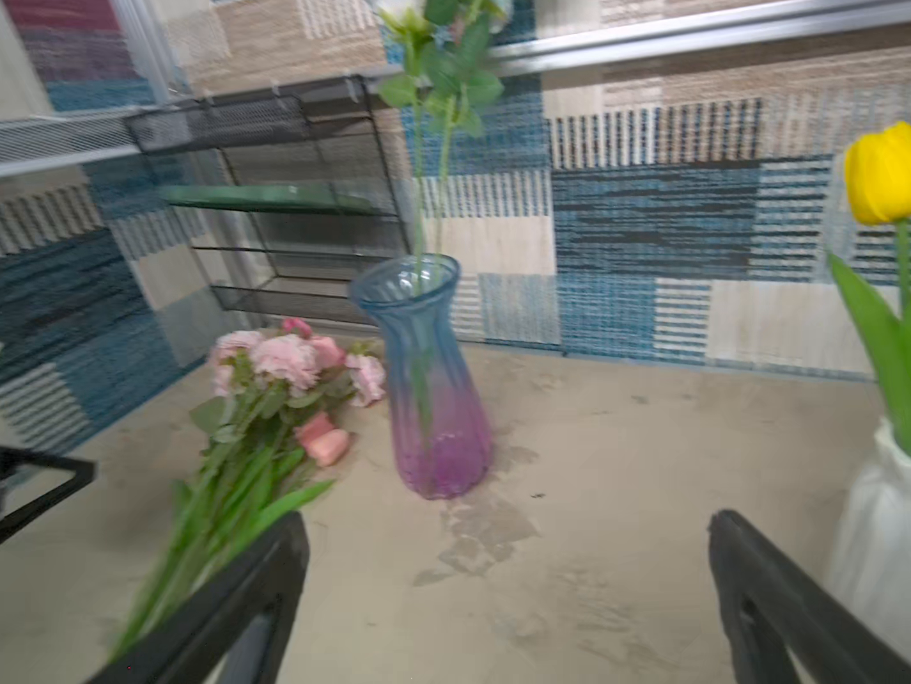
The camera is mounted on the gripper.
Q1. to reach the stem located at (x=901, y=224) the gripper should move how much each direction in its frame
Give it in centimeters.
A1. 18.8 to the right; 2.4 up; 13.9 forward

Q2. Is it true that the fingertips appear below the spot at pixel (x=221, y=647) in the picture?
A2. no

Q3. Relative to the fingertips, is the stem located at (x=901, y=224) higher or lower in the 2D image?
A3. higher

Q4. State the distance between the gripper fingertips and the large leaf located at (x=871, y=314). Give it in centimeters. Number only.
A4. 22.5

